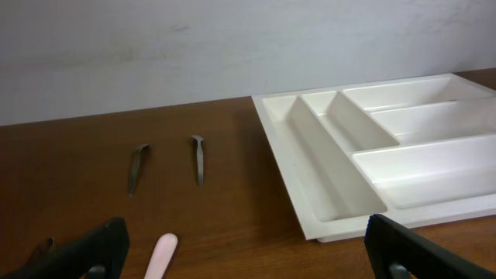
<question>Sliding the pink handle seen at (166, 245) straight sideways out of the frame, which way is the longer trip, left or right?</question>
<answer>right</answer>
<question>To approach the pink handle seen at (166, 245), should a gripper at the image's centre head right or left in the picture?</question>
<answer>left</answer>
